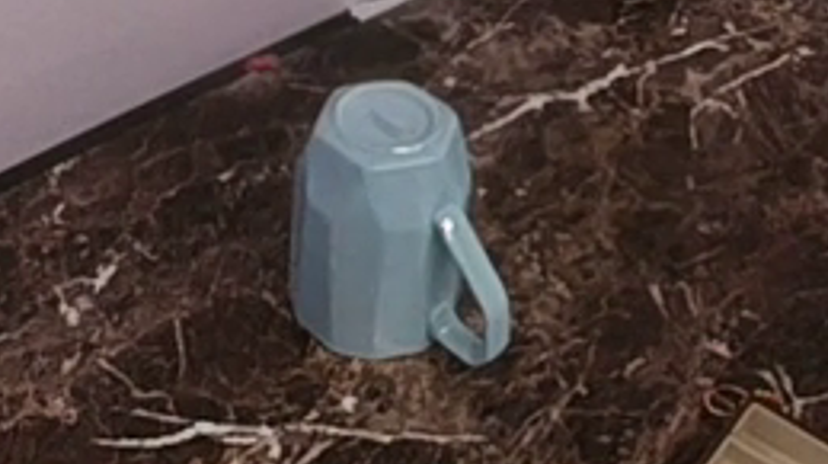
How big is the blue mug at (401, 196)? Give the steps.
Physical size ~ 12.3 cm
Edge pixels: (401, 84), (401, 353)
Size in pixels = 353 - 84 = 269 px
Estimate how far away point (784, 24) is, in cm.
80.0
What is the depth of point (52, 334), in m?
0.46
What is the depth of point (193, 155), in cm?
58.2
